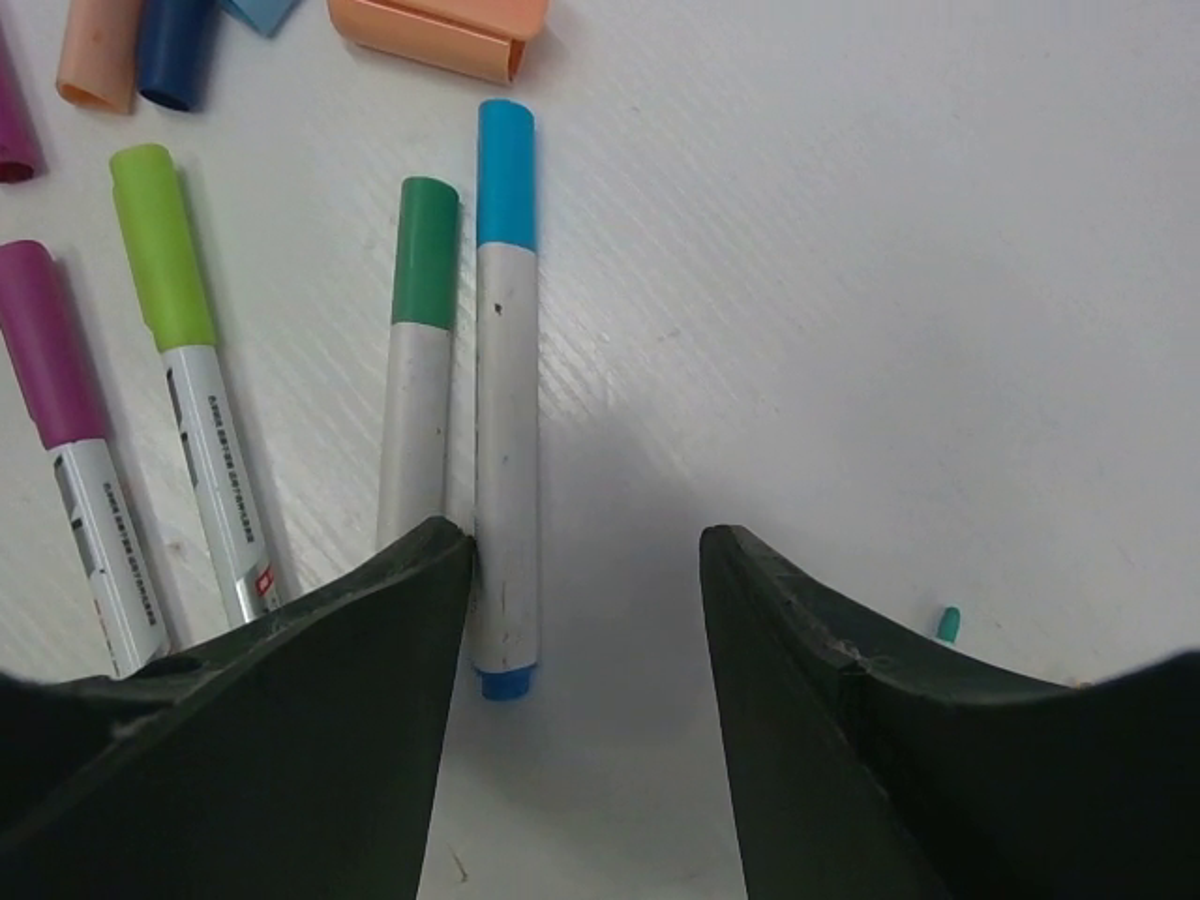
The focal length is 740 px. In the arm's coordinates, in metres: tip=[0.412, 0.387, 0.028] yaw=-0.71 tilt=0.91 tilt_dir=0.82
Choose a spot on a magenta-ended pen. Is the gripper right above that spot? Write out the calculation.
Magenta-ended pen: at (40, 329)
Where the gripper would land: (581, 532)
Gap right in the image ≈ -0.109 m
Gap up in the image ≈ 0.041 m
Image right, in the arm's axes = (cos(yaw), sin(yaw)) = (cos(-0.71), sin(-0.71)) = (0.758, -0.652)
Image up, in the arm's axes = (-sin(yaw), cos(yaw)) = (0.652, 0.758)
Move = gap right * image right + gap up * image up = -0.109 * (0.758, -0.652) + 0.041 * (0.652, 0.758) = (-0.056, 0.102) m
Goal = tip + move = (0.412, 0.387) + (-0.056, 0.102) = (0.356, 0.489) m
Distance to move = sqrt((-0.056)^2 + 0.102^2) = 0.116 m
Lined up (within 0.02 m)? 0.116 >= 0.02, so no
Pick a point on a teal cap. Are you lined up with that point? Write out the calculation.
Teal cap: at (422, 291)
Where the gripper would land: (581, 532)
Gap right in the image ≈ -0.033 m
Gap up in the image ≈ 0.049 m
Image right, in the arm's axes = (cos(yaw), sin(yaw)) = (cos(-0.71), sin(-0.71)) = (0.758, -0.652)
Image up, in the arm's axes = (-sin(yaw), cos(yaw)) = (0.652, 0.758)
Move = gap right * image right + gap up * image up = -0.033 * (0.758, -0.652) + 0.049 * (0.652, 0.758) = (0.007, 0.059) m
Goal = tip + move = (0.412, 0.387) + (0.007, 0.059) = (0.419, 0.446) m
Distance to move = sqrt(0.007^2 + 0.059^2) = 0.059 m
Lined up (within 0.02 m)? 0.059 >= 0.02, so no
